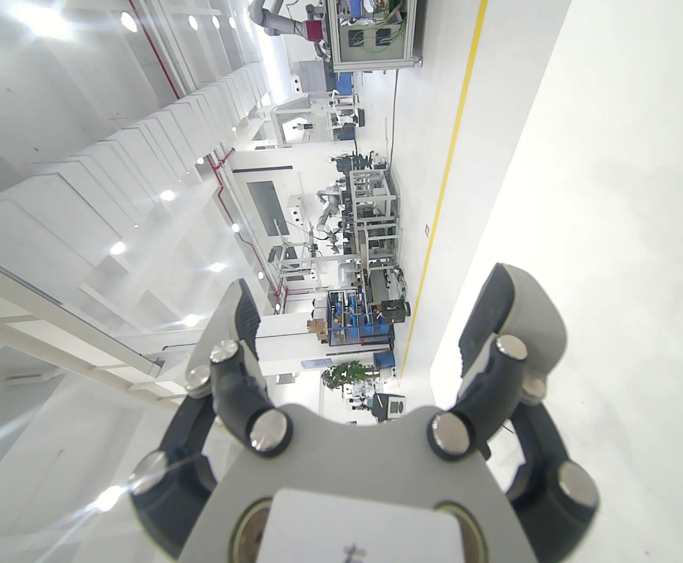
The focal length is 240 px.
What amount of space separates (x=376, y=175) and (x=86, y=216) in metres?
3.81

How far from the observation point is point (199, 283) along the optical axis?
4.99m

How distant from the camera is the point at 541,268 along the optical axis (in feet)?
0.94

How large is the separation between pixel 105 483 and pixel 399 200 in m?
6.02

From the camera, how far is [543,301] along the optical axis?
81 millimetres

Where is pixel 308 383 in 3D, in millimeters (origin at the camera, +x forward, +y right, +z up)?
(6504, -1472, -3310)

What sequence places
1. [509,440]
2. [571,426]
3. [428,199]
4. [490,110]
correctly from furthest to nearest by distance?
[428,199]
[490,110]
[509,440]
[571,426]

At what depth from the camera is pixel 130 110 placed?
1.98 m

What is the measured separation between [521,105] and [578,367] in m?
1.39

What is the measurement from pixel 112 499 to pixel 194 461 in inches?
230.74

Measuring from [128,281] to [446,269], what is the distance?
396.6 centimetres

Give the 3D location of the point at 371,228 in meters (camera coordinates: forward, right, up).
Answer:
(4.201, 0.166, 0.604)

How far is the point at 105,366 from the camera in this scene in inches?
128.52

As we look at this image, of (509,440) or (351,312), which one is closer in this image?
(509,440)

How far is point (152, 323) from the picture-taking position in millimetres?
3945

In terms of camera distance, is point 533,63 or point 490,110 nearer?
point 533,63

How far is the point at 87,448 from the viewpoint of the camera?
9.998 ft

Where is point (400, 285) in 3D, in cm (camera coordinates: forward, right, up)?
(433.9, 69.5, -40.3)

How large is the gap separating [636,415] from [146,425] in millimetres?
6233

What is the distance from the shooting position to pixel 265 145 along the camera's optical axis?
18.710 feet

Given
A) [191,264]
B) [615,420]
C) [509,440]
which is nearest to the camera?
[615,420]

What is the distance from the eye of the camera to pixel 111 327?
9.941 ft

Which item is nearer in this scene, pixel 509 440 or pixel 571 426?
pixel 571 426
